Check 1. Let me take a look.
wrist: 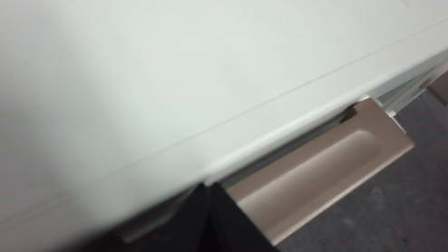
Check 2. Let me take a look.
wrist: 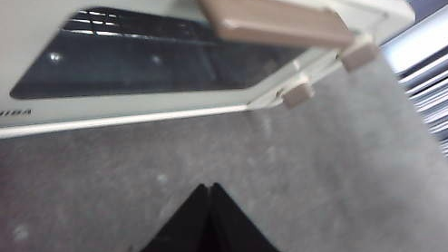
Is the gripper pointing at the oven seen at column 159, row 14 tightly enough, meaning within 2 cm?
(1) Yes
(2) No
2
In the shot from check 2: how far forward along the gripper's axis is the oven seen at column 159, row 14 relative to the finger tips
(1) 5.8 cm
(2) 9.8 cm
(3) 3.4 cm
2
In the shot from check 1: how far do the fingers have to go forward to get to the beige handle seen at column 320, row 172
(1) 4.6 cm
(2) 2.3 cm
2
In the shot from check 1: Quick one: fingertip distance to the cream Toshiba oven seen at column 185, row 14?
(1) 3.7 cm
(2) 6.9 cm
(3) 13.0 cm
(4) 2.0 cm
2
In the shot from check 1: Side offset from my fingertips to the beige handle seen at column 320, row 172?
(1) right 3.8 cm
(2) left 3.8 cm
1
